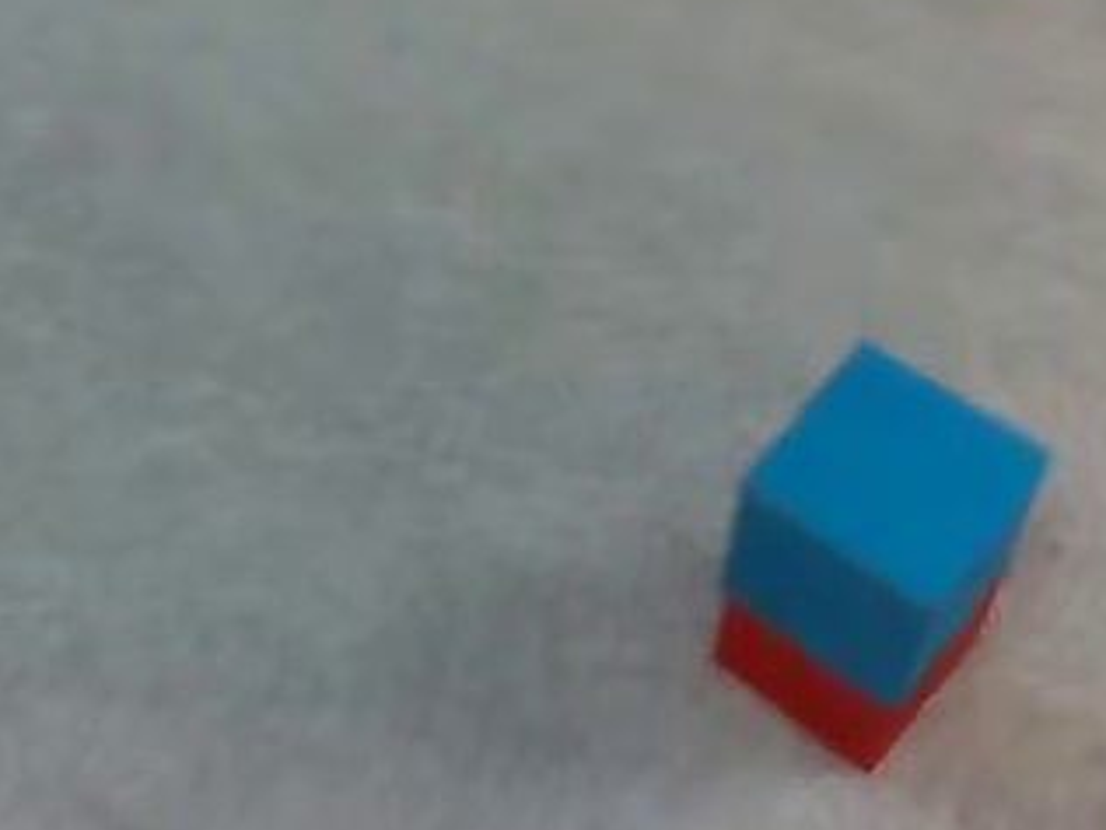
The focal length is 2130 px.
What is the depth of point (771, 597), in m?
0.391
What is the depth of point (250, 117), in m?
0.521
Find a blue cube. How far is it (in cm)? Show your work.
Location: (883, 516)
Edge pixels: (792, 635), (964, 400)
Size in pixels = sqrt((964 - 792)**2 + (635 - 400)**2) = 291 px
Actual size ~ 5.3 cm
Depth = focal length * actual size / size in pixels = 2130 * 5.3 / 291 = 38.8 cm
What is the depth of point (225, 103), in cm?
52.5
